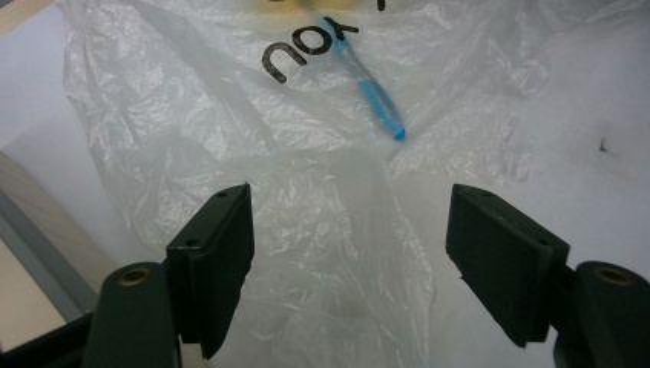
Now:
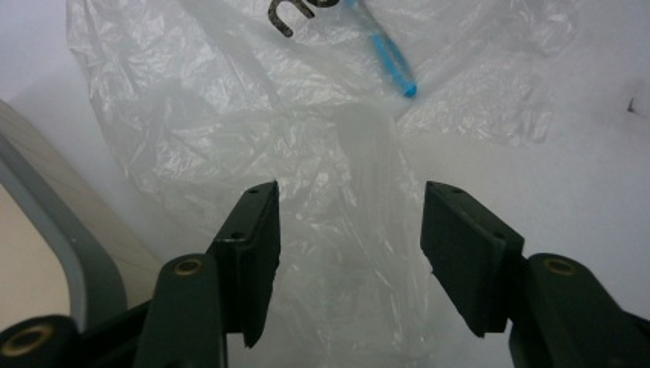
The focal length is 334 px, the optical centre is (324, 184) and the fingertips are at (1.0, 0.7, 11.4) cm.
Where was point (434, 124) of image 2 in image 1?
[423, 166]
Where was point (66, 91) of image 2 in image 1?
[65, 140]
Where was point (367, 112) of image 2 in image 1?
[360, 155]
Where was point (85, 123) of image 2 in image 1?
[83, 173]
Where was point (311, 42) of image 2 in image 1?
[304, 87]
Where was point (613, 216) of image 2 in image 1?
[595, 252]
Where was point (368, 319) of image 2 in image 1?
out of view
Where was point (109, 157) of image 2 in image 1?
[110, 207]
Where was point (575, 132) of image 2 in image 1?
[554, 171]
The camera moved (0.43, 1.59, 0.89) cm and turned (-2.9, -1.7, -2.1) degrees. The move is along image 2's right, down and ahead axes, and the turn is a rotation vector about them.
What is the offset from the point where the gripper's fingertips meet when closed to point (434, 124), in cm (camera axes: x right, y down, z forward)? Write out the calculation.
Match in image 1: (423, 166)
Lens distortion: small
Corrected for the turn = (423, 166) rotated by (2.9, 1.7, 2.1) degrees = (435, 153)
Disparity in y = 153 - 124 = 29 px
Pixels from centre = 153 - 184 = -31 px
Depth = (focal length * move down - pixels from centre * move ahead) / disparity = (334 * 1.59 - (-31) * 0.89) / 29 = (531.06 - (-27.59)) / 29 = 558.65 / 29 = 19.3 cm
Right of the camera = (x - centre x) * depth / focal length = (434 - 324) * 19.3 / 334 = 6.4 cm
Down from the camera = (y - centre y) * depth / focal length = (124 - 184) * 19.3 / 334 = -3.5 cm
Offset = (right, down, depth) - fingertips = (6.4, -3.5, 19.3) - (1.0, 0.7, 11.4) = (5.4, -4.2, 7.9) cm
Between the fingers? no
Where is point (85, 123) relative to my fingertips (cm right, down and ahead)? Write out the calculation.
Match in image 1: (83, 173)
Lens distortion: small
Corrected for the turn = (83, 173) rotated by (2.9, 1.7, 2.1) degrees = (98, 148)
Disparity in y = 148 - 123 = 25 px
Pixels from centre = 148 - 184 = -36 px
Depth = (focal length * move down - pixels from centre * move ahead) / disparity = (334 * 1.59 - (-36) * 0.89) / 25 = (531.06 - (-32.04)) / 25 = 563.1 / 25 = 22.5 cm
Right of the camera: about -16.3 cm
Down from the camera: about -4.2 cm
Offset = (right, down, depth) - fingertips = (-16.3, -4.2, 22.5) - (1.0, 0.7, 11.4) = (-17.3, -4.9, 11.1) cm
Between the fingers? no
